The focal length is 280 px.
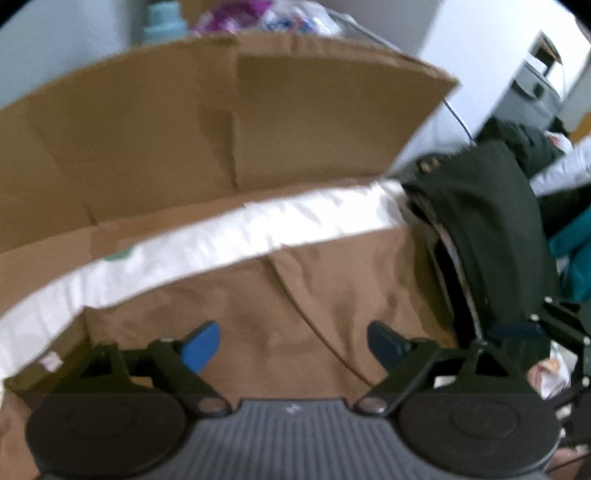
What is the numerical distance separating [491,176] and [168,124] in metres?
0.386

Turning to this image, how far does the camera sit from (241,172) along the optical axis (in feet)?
0.960

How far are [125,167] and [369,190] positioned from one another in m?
0.304

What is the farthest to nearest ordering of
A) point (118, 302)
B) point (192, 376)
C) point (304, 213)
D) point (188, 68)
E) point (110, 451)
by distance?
point (304, 213) → point (118, 302) → point (188, 68) → point (192, 376) → point (110, 451)

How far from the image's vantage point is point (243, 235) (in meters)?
0.304

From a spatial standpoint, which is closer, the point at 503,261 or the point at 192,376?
the point at 192,376

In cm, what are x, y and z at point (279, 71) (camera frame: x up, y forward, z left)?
(15.1, 18.2, 1.0)

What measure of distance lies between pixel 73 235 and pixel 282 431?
1.179 ft

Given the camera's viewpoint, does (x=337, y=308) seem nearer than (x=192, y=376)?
No

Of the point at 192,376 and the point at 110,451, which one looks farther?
the point at 192,376

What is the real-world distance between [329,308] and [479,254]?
18.3cm

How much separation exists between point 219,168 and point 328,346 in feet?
0.733

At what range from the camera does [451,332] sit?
290 mm

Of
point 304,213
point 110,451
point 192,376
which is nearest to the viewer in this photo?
point 110,451

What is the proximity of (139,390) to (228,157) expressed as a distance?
0.871ft

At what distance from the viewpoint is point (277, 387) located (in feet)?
0.802

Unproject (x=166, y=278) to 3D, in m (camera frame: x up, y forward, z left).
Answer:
(-0.018, 0.273, 0.133)

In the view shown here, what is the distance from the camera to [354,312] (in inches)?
11.16

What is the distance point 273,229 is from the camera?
0.311 meters

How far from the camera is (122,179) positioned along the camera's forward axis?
260 mm

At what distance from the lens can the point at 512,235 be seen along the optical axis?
0.261 m

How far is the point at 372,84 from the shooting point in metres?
0.208

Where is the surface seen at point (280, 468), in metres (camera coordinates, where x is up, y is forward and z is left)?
(-0.038, 0.041, 0.002)
